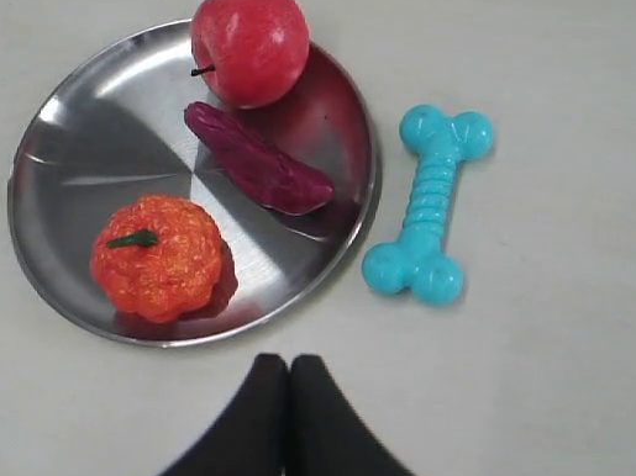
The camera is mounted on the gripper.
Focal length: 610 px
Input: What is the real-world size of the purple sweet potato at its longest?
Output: 11.3 centimeters
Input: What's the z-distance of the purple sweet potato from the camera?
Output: 39.0 centimeters
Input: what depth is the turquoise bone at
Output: 37.6 centimeters
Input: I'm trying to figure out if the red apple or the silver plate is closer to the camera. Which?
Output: the red apple
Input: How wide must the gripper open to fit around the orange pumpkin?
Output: 7.8 centimeters
